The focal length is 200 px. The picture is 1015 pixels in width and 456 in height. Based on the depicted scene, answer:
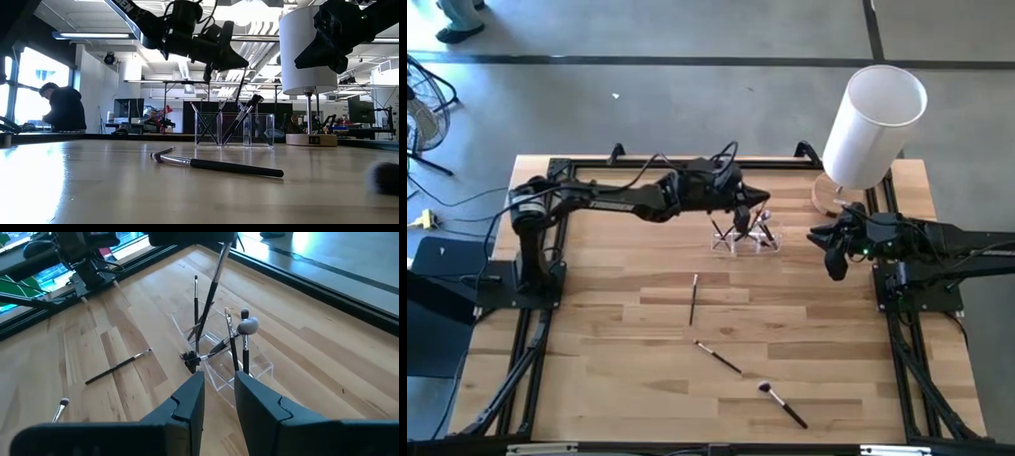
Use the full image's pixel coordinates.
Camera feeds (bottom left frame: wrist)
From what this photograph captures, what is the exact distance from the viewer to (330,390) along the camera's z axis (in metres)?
0.276

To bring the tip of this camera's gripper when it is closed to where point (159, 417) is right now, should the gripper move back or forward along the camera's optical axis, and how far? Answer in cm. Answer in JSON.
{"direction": "back", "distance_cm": 5.0}

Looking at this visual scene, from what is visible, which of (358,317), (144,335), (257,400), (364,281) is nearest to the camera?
(257,400)

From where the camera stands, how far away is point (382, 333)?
1.026 feet

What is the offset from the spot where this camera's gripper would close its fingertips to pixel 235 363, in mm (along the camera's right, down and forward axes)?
(32, 6, 157)

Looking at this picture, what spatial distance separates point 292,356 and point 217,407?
0.481ft

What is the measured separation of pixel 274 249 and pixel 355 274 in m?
0.920

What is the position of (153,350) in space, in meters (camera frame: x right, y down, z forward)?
(-0.102, 0.012, 0.411)

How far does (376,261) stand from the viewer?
1797 millimetres

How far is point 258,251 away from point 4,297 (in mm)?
2421

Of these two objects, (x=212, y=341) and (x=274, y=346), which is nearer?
(x=274, y=346)

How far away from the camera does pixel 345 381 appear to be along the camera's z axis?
280 mm

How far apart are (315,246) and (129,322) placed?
7.893 feet

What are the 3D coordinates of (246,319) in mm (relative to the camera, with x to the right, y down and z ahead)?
(50, -28, 238)

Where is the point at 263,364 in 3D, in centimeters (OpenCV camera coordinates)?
(9.7, 3.4, 32.8)

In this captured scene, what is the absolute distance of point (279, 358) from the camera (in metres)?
0.328

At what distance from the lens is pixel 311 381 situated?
291 mm

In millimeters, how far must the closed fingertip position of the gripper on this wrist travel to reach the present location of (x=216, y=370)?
234

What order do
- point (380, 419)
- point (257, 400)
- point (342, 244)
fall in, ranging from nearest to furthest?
point (257, 400) < point (380, 419) < point (342, 244)

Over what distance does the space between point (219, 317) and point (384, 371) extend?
27.9 centimetres

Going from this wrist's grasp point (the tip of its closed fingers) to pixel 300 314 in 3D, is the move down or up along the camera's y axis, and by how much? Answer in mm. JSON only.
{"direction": "up", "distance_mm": 75}

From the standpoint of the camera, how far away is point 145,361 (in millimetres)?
394

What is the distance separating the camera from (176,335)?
422mm

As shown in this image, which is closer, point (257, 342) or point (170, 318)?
point (257, 342)

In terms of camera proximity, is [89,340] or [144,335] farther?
[89,340]

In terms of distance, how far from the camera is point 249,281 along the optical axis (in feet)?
1.612

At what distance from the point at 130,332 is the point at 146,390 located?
0.569 ft
